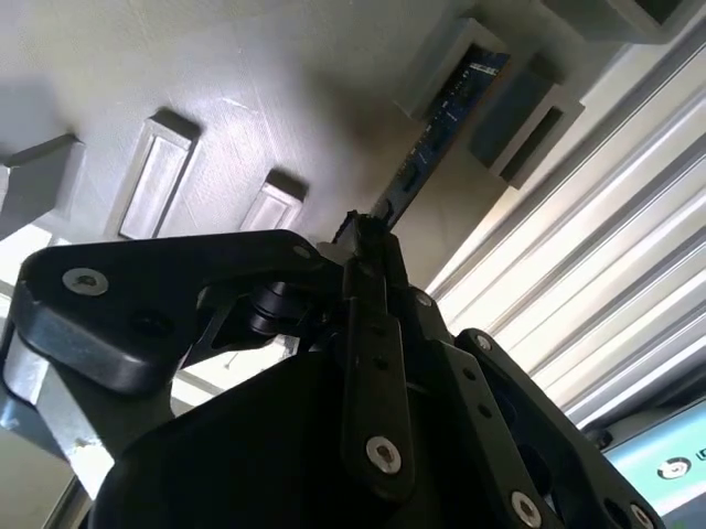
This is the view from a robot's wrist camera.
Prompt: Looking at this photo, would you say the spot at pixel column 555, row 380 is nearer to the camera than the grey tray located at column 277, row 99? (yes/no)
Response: No

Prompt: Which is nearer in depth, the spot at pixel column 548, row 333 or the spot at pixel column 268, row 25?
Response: spot at pixel column 268, row 25

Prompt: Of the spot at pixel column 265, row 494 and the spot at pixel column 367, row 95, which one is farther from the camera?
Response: spot at pixel column 367, row 95

